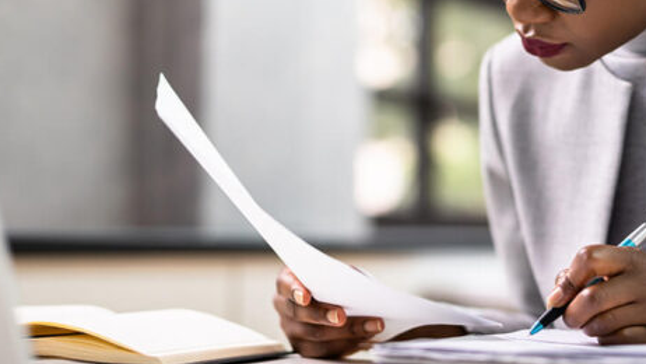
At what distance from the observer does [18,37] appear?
2.78 metres

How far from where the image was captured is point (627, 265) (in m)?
0.92

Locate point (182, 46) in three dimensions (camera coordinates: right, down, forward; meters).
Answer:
(-0.43, -0.41, 3.16)

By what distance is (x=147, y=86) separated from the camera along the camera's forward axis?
3122mm

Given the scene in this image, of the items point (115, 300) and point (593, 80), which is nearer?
point (593, 80)

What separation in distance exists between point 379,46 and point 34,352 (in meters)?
3.51

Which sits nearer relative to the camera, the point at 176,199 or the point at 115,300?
the point at 115,300

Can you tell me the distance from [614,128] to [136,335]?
2.22ft

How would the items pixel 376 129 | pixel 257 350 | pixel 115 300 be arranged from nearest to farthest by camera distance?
pixel 257 350
pixel 115 300
pixel 376 129

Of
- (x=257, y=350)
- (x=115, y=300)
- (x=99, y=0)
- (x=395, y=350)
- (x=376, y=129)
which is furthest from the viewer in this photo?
(x=376, y=129)

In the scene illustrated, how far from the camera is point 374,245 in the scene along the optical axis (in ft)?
11.1

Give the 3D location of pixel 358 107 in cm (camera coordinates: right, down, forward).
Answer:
(13, -27, 378)

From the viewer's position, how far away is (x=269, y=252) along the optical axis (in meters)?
2.81

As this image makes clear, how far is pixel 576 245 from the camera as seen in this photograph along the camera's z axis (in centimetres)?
138

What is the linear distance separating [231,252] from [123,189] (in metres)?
0.58

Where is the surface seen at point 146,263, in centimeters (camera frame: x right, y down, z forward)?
(-42, 19, 247)

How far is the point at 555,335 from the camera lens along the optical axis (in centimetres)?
102

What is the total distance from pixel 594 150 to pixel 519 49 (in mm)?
206

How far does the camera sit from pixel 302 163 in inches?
139

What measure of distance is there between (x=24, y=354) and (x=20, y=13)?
239cm

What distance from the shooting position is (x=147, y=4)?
10.3ft

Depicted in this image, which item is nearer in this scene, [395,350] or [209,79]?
[395,350]

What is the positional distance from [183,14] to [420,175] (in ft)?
6.04
